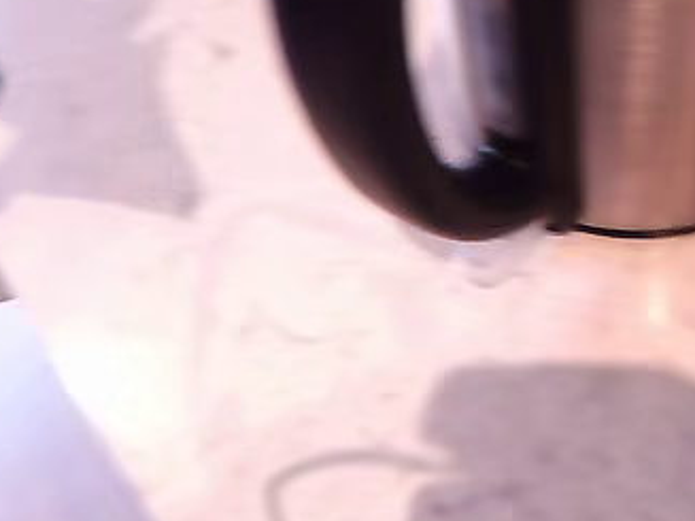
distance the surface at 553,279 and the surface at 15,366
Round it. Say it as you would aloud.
twenty-two centimetres
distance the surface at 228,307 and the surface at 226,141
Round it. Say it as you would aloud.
nine centimetres
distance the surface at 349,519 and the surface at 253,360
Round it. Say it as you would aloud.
eight centimetres
